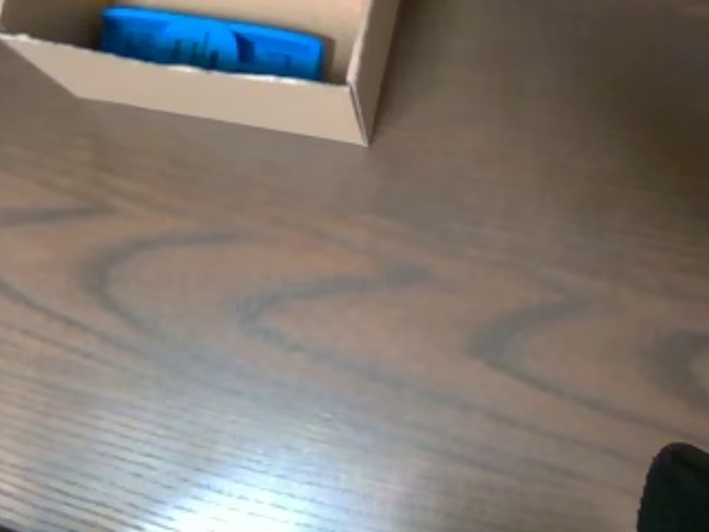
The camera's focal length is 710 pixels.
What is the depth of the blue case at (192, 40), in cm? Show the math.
Real size ≈ 14.1 cm
Edge pixels: (103, 29), (325, 58)
Size in the image = √((325 - 103)² + (58 - 29)²) = 224 px
Depth = focal length × real size / size in the image = 710 × 14.1 / 224 = 44.7 cm
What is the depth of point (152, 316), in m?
0.425
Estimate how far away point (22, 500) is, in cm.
42.0
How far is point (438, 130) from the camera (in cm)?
41.6
